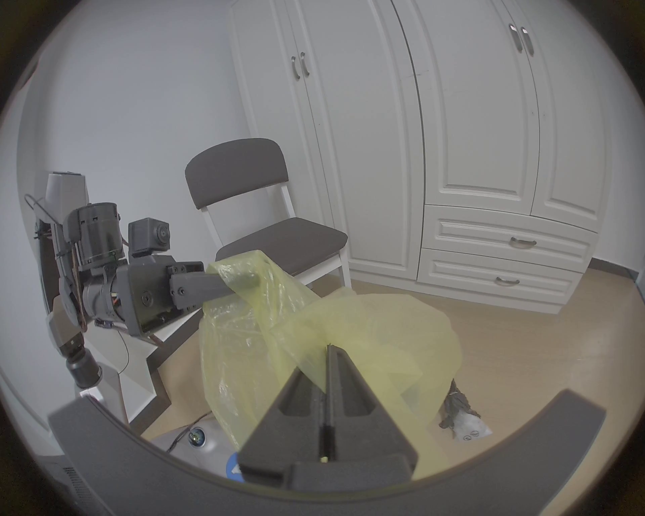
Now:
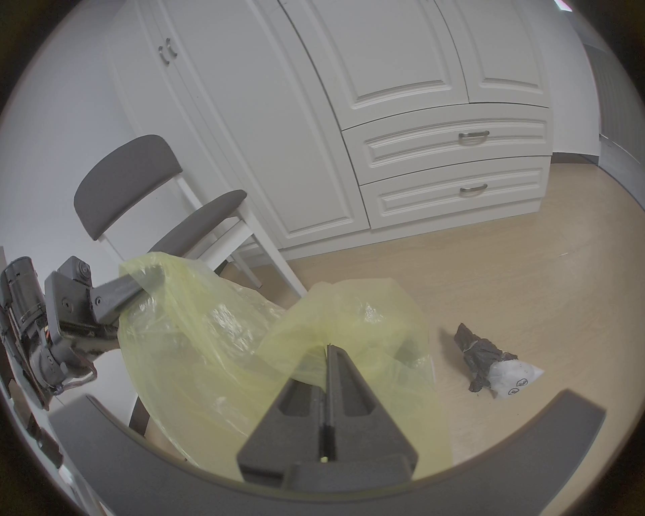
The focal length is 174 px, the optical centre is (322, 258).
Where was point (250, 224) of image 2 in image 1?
[342, 259]
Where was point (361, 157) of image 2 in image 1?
[431, 229]
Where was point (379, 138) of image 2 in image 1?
[450, 220]
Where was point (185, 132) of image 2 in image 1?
[298, 147]
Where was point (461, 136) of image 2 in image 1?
[512, 239]
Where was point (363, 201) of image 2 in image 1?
[420, 259]
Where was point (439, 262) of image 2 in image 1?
[457, 328]
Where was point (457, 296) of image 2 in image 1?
[458, 358]
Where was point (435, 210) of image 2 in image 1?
[471, 286]
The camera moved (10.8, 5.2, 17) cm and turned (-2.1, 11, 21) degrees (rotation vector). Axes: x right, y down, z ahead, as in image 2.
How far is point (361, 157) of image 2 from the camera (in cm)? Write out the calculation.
Match in image 1: (431, 229)
Lens distortion: too large to triangulate
Depth by eye: about 48.1 cm
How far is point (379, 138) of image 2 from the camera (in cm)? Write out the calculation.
Match in image 1: (450, 220)
Lens distortion: too large to triangulate
Depth by eye: about 43.3 cm
